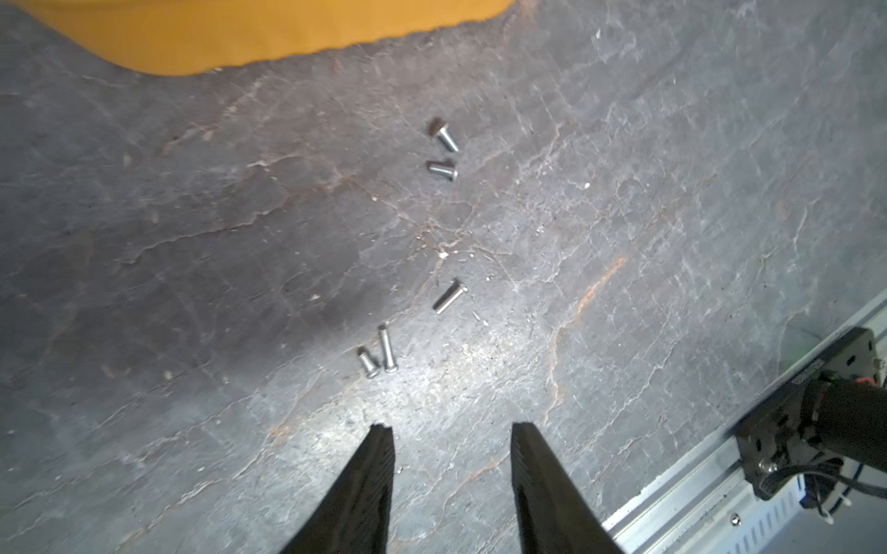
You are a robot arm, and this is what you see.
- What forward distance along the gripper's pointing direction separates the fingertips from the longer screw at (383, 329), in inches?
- about 2.9 inches
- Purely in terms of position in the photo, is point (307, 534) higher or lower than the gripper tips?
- lower
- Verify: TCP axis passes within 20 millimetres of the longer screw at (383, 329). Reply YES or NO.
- NO
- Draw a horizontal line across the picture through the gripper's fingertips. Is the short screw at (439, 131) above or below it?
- above
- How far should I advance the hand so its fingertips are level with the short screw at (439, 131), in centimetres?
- about 12.4 centimetres
